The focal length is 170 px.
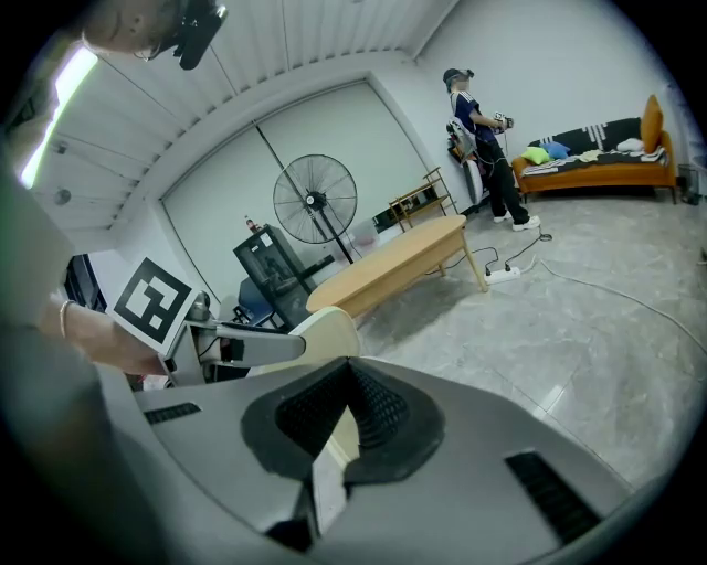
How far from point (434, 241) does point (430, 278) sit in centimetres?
70.7

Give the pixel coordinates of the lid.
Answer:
(326, 326)

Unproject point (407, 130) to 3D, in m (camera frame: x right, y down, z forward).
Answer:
(0.786, -2.064, 1.789)

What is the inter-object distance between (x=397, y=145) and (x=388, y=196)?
782 millimetres

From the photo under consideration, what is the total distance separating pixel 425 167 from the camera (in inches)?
78.45

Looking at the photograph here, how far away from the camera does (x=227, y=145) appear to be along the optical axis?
153.5 cm

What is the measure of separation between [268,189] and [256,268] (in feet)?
3.79

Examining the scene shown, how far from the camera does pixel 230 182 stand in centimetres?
168.0

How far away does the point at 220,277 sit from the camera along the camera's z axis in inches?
76.09

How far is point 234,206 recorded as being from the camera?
5.795 feet

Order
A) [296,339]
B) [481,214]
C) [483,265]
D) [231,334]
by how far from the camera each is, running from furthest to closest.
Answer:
[481,214] > [483,265] > [296,339] > [231,334]

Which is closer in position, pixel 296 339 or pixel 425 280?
pixel 296 339

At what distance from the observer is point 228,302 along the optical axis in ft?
5.83

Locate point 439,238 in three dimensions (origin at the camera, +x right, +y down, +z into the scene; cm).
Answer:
(39.2, -18.0, 67.5)

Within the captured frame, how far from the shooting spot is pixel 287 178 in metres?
1.28

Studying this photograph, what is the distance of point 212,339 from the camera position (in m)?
0.12

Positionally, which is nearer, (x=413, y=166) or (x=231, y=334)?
(x=231, y=334)

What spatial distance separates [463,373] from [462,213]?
7.610 ft
